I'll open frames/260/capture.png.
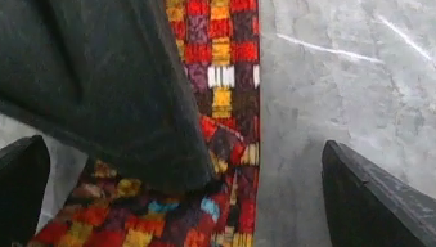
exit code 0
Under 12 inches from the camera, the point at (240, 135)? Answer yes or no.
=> Yes
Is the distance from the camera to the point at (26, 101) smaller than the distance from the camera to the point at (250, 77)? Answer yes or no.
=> Yes
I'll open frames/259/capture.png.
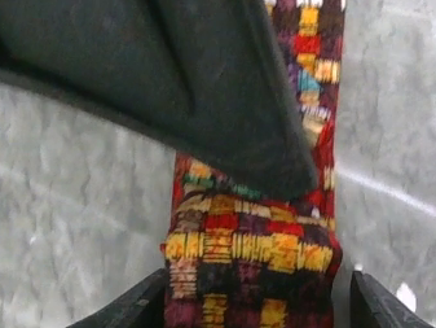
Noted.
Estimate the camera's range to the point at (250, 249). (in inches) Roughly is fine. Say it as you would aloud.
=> Five inches
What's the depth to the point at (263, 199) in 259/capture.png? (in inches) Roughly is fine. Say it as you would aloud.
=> Six inches
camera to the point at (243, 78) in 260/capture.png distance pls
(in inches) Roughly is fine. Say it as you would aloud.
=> Six inches
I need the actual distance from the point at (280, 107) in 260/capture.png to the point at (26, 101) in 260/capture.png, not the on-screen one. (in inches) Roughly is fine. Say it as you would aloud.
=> Three inches
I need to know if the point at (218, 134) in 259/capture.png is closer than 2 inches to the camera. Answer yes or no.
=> No
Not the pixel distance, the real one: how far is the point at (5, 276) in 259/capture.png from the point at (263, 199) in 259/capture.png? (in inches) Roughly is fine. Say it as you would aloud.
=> Three inches
